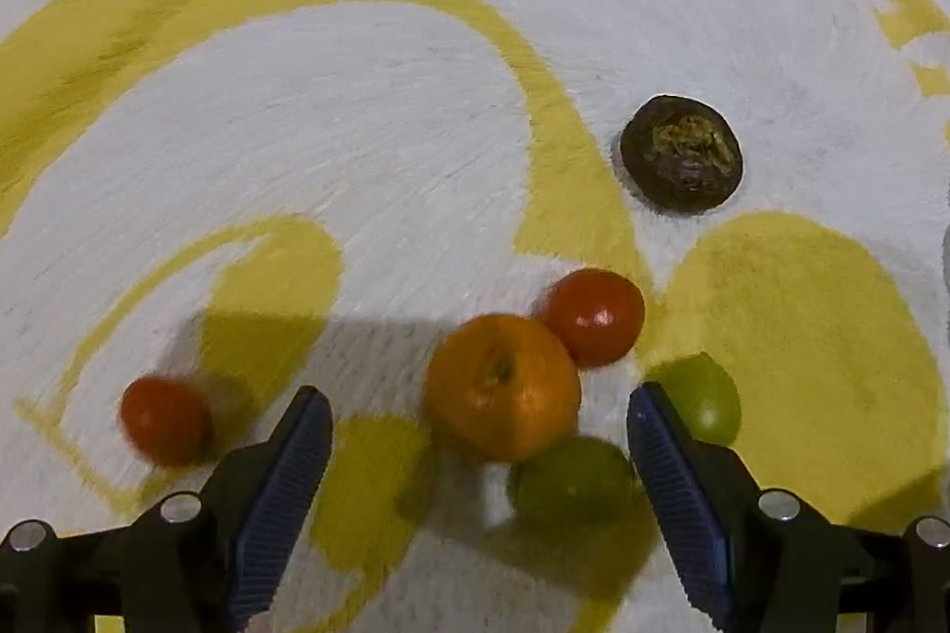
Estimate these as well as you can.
For someone standing in front of the camera and facing it, is the green fruit at (697,386) to their right or left? Answer: Left.
If the orange at (503,389) should be pushed toward the green fruit at (697,386), do the fingers go on its right or left side in the camera image? Answer: Left.
